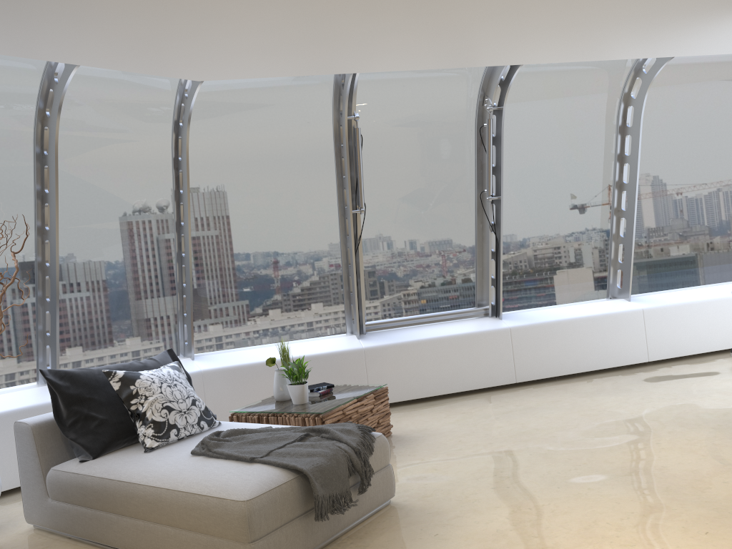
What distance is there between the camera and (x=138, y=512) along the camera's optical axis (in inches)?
129

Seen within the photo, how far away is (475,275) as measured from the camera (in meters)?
6.84

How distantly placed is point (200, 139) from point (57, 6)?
258 centimetres

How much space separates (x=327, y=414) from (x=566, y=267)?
378cm

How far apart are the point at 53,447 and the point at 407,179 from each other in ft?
13.0

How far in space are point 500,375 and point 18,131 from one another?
15.9ft

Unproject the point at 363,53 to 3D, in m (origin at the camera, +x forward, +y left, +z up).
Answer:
(4.50, 0.02, 1.56)

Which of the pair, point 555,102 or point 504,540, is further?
point 555,102

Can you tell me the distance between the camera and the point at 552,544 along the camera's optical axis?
117 inches

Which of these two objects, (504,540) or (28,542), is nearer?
(504,540)

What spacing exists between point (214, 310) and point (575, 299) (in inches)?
158

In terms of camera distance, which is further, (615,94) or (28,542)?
(615,94)

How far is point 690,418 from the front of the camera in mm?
4725

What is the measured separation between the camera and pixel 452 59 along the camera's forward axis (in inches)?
191

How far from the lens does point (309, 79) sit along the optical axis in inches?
224

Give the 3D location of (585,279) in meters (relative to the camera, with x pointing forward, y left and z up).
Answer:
(7.17, -2.48, -0.06)

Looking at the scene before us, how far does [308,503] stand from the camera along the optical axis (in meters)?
3.11

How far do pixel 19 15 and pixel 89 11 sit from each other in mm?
349

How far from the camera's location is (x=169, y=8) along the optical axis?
343cm

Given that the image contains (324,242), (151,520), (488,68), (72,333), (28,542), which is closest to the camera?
(151,520)

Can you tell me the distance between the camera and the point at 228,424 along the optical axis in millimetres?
4235

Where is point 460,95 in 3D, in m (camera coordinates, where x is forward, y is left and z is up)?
(6.19, -0.92, 1.75)

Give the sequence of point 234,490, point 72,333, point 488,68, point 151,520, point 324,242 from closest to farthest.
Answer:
point 234,490 → point 151,520 → point 72,333 → point 488,68 → point 324,242
